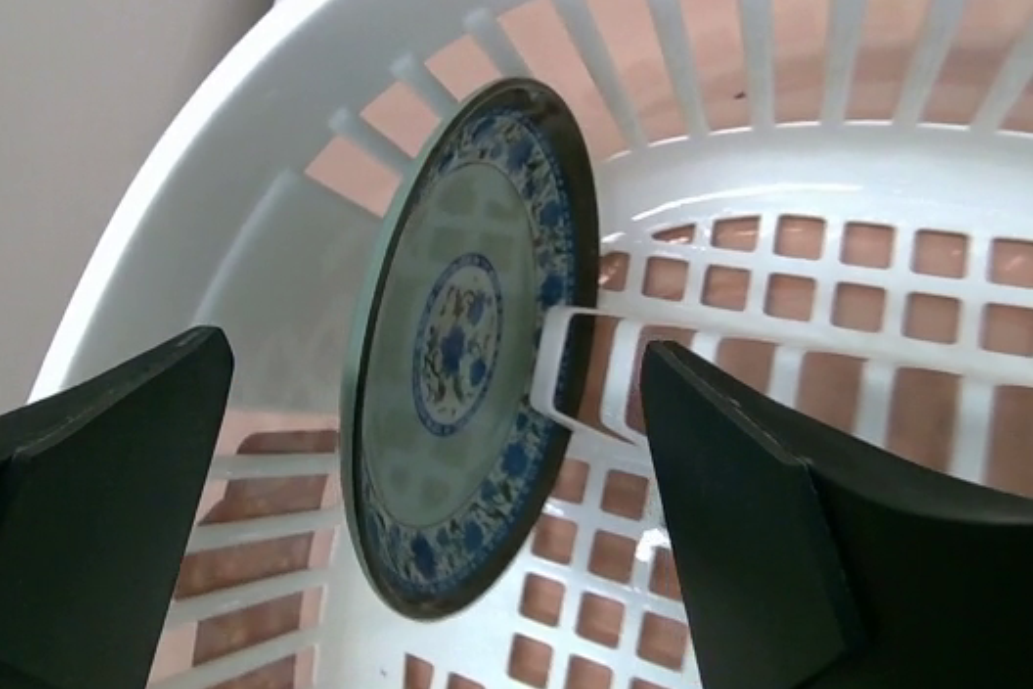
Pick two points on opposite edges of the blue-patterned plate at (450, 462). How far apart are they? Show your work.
Actual size: about 14.0 cm
Edge pixels: (414, 615), (521, 81)
Size in pixels = sqrt((521 - 414)^2 + (615 - 81)^2) = 545 px
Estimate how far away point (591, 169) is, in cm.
25.6
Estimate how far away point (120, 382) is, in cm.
11.2
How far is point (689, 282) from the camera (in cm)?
28.4
